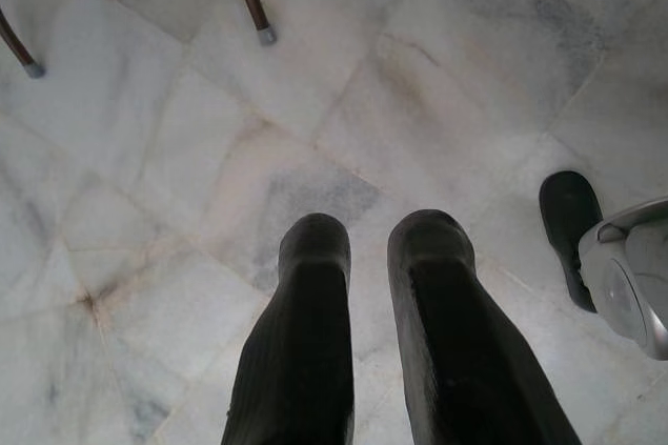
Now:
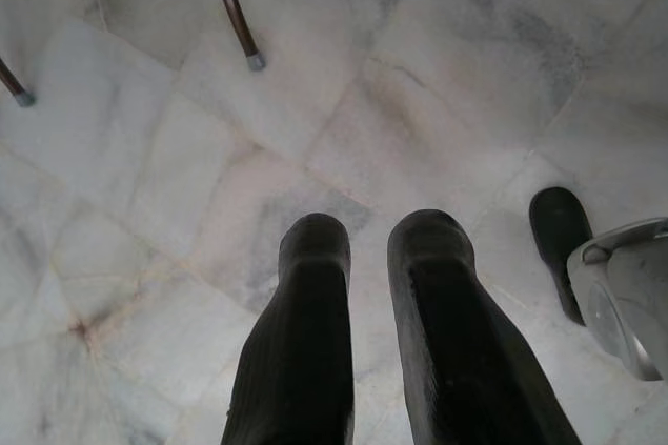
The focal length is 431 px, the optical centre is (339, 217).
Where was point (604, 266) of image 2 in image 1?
[621, 244]
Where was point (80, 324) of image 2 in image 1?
[88, 296]
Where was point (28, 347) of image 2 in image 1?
[38, 317]
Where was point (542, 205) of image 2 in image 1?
[552, 189]
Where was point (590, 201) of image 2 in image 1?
[603, 186]
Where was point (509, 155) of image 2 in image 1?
[522, 137]
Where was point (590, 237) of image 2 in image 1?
[601, 219]
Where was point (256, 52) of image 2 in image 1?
[267, 25]
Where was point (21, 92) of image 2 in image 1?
[31, 62]
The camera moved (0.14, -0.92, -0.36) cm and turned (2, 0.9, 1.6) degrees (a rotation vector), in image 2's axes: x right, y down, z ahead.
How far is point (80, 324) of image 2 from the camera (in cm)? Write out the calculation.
Same point in image 1: (88, 296)
Lens distortion: small
Corrected for the turn = (88, 296) rotated by (-2, -0.9, -1.6) degrees = (80, 320)
Parallax in y = 320 − 324 = -4 px, too small to triangulate
Depth ≈ 75.3 cm
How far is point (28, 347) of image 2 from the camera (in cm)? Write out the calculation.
Same point in image 1: (38, 317)
Lens distortion: small
Corrected for the turn = (38, 317) rotated by (-2, -0.9, -1.6) degrees = (28, 343)
Parallax in y = 343 − 347 = -4 px, too small to triangulate
Depth ≈ 78.1 cm
